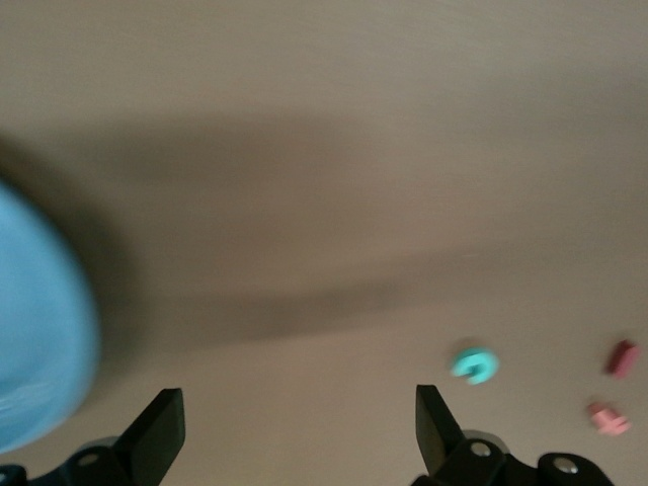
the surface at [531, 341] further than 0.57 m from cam no
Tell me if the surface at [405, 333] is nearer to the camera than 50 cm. yes
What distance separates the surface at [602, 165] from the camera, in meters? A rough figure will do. 0.22 m
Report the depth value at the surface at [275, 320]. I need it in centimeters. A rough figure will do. 24 cm
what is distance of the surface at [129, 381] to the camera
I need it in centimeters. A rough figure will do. 25 cm
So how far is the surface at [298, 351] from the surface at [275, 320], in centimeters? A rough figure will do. 3 cm
